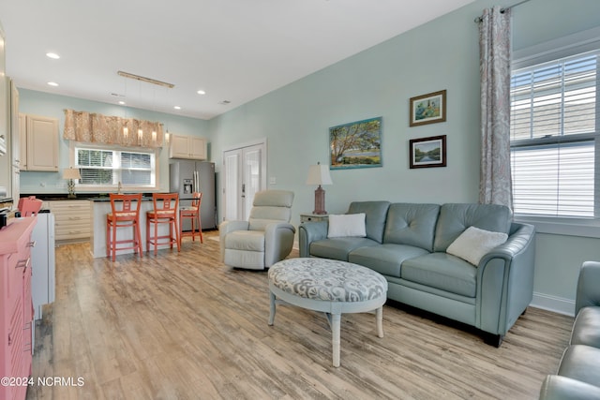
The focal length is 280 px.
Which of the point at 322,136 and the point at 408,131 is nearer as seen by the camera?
the point at 408,131

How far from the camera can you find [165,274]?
3453mm

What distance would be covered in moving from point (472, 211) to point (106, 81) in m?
5.83

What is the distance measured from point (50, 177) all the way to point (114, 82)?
7.82 ft

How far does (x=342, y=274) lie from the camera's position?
6.49 ft

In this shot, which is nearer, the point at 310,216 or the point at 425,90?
the point at 425,90

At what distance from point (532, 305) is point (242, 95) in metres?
5.45

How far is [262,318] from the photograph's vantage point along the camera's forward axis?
7.54 feet

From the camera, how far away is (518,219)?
2637mm

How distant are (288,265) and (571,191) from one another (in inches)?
97.2

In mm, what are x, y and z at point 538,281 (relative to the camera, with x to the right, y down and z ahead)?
(2141, 732, 2514)

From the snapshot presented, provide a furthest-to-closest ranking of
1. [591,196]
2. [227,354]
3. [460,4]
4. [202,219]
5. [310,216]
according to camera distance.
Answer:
1. [202,219]
2. [310,216]
3. [460,4]
4. [591,196]
5. [227,354]

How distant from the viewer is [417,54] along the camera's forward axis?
3.24 meters

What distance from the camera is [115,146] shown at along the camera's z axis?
629 cm

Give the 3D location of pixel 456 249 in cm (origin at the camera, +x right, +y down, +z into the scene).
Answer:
(133, 42, 239)

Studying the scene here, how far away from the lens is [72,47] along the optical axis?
3.68m

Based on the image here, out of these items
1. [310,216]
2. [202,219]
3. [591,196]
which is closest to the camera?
[591,196]

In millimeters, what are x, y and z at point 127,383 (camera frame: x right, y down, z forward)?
(-934, 998, 1521)

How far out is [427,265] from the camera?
7.26 feet

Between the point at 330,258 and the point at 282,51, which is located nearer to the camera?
the point at 330,258

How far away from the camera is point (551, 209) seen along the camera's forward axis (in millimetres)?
2467

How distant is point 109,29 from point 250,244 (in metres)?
3.03

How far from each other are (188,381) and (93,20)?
3760mm
